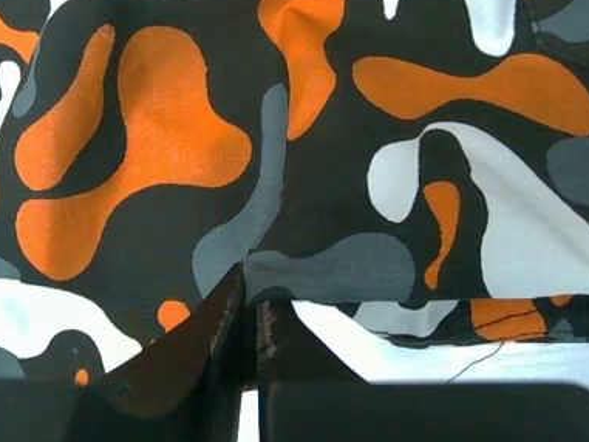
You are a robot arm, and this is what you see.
Give me the range from the camera to pixel column 31, row 319. I need it in millimeters. A rough figure will do. Digits only.
204
Estimate the distance from the camera to pixel column 228, row 300. I need it in millimeters. A rough figure will do. Digits only.
117
For this image, determine the depth of pixel column 446, row 217. I need it in millimeters. A rough figure will do. Digits only.
179
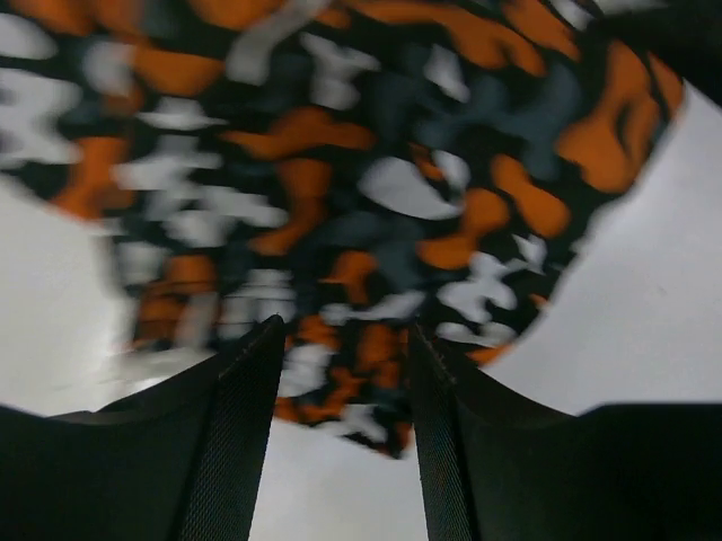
Give me the range from the camera to pixel column 659, row 228. I need it in millimeters. A rough figure will do. Digits only.
293
Estimate the distance from the camera to pixel column 79, row 203. I need it in millimeters. A rough figure will do. Digits only.
223
For this image, determine the depth of pixel column 84, row 340. I need it in millimeters. A rough figure will do. Digits only.
239
